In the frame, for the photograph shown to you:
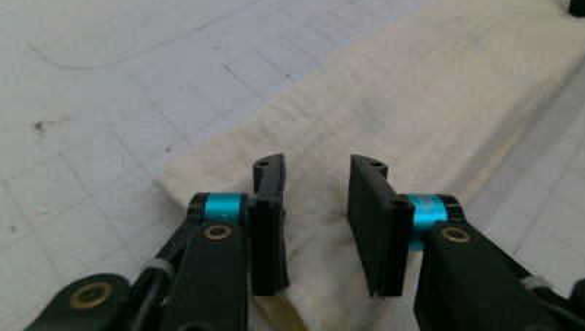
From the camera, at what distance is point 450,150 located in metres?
0.13

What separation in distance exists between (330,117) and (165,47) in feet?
0.31

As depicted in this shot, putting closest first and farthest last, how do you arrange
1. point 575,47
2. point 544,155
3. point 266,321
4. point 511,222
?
point 266,321 < point 511,222 < point 544,155 < point 575,47

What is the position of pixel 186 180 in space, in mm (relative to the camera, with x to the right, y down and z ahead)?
(-34, 5, 100)

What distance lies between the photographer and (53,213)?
0.351 feet

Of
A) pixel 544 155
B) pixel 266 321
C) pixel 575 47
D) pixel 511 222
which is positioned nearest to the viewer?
pixel 266 321

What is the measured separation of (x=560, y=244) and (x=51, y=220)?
0.19m

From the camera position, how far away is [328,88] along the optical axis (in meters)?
0.14

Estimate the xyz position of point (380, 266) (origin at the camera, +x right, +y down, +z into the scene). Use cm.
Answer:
(2.1, 2.4, 7.5)

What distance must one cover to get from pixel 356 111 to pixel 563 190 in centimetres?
9.5

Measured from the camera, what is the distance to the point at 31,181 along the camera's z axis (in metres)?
0.11

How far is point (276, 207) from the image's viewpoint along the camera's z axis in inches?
2.84

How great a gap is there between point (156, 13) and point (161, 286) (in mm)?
163

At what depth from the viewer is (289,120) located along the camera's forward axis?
0.13 meters

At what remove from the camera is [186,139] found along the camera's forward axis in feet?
0.43

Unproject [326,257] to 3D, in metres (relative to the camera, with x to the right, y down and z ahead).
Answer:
(0.010, 0.027, 0.093)

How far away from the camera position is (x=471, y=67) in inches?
6.74

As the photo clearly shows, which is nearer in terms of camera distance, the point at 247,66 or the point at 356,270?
the point at 356,270

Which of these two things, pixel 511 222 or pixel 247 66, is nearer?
pixel 511 222

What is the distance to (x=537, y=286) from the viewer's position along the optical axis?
5.9cm

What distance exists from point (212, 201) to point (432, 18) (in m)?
0.18

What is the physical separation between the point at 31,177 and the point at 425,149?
14.9 centimetres

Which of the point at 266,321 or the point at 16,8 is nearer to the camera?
the point at 266,321
